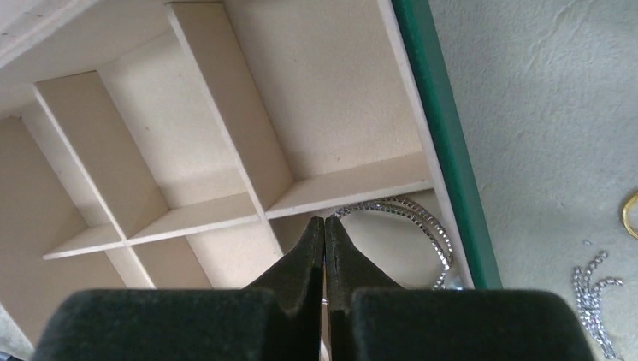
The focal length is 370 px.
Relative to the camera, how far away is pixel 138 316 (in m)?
0.033

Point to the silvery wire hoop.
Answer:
(437, 236)

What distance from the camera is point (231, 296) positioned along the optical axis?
0.034 meters

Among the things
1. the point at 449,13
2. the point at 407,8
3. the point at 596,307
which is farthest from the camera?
the point at 596,307

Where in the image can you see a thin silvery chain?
(596, 305)

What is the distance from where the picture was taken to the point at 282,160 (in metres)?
0.161

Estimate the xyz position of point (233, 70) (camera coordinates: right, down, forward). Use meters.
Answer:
(-0.033, -0.042, 0.144)

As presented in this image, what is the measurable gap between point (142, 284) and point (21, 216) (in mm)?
76

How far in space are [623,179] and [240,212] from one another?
14.3 centimetres

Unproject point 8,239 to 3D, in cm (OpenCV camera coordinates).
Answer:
(-15.9, 3.0, 19.1)

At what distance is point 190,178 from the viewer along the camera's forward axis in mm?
187

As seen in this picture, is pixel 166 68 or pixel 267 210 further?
pixel 166 68

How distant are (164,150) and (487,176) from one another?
5.89 inches

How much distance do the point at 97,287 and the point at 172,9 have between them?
7.18 inches

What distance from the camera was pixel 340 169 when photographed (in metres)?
0.158

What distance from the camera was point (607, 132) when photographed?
0.405 feet

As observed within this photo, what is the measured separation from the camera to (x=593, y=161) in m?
0.128

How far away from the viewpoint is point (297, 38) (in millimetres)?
141

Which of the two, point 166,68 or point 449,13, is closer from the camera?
point 449,13
